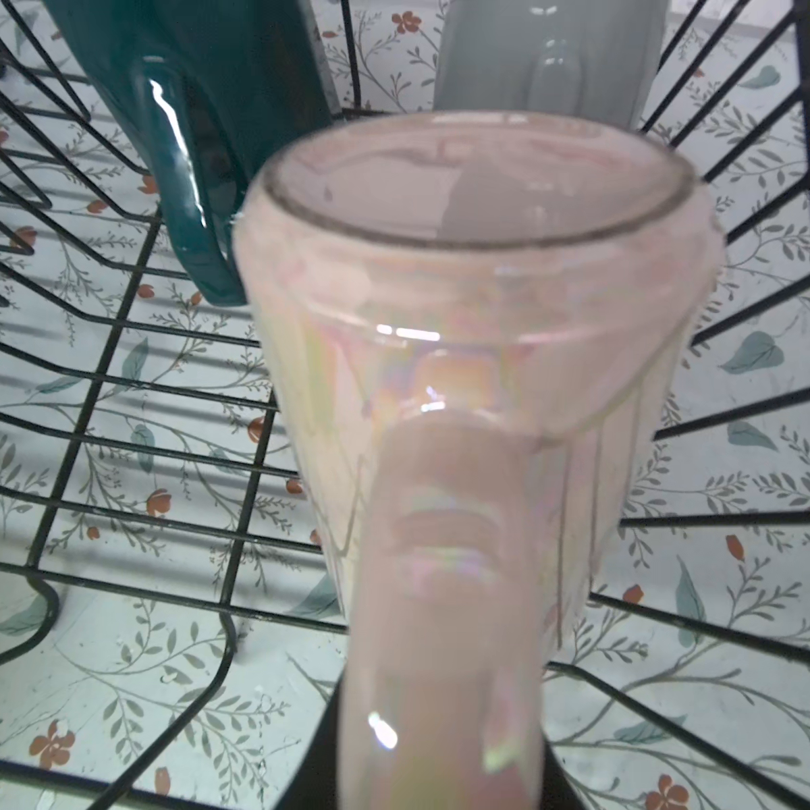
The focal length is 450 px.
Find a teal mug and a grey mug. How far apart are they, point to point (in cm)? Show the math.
Teal mug: at (207, 77), depth ~ 14.3 cm
Grey mug: at (499, 46), depth ~ 13.7 cm
Gap across the image ~ 9.1 cm
Depth gap = 14.3 - 13.7 = 0.6 cm
Straight-line distance = sqrt(gap across the image**2 + depth gap**2) = sqrt(9.1**2 + 0.6**2) = 9.1 cm
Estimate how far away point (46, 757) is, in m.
0.183
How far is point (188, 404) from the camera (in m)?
0.222
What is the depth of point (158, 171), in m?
0.149
